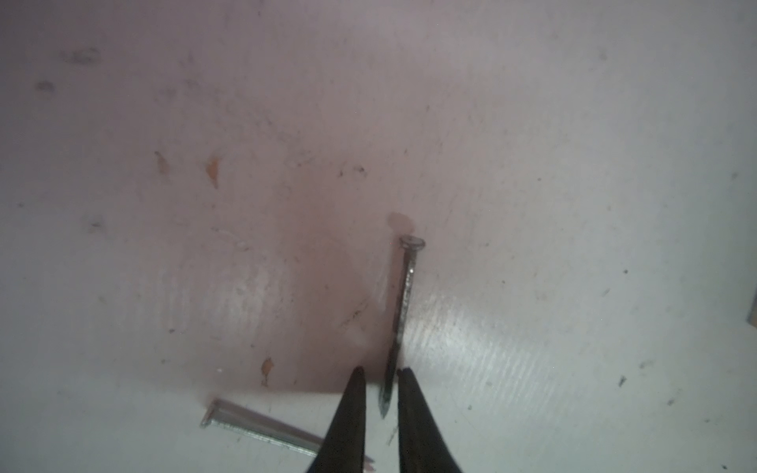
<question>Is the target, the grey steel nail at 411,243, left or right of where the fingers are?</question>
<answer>right</answer>
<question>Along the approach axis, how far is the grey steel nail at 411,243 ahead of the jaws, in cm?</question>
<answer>roughly 1.3 centimetres</answer>
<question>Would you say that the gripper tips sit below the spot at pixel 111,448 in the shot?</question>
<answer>no</answer>
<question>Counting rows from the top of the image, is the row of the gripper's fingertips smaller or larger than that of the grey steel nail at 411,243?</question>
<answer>larger</answer>
